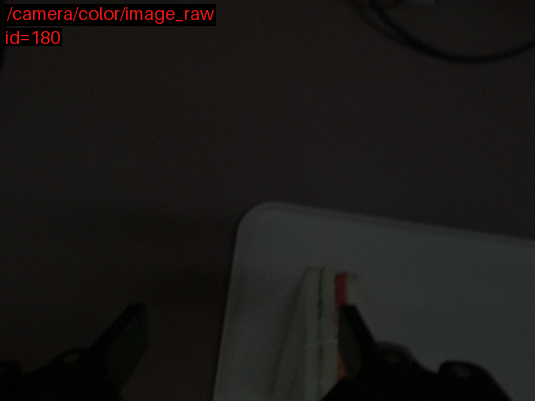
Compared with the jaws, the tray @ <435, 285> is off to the right.
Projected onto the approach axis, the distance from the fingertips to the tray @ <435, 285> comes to 152 mm.
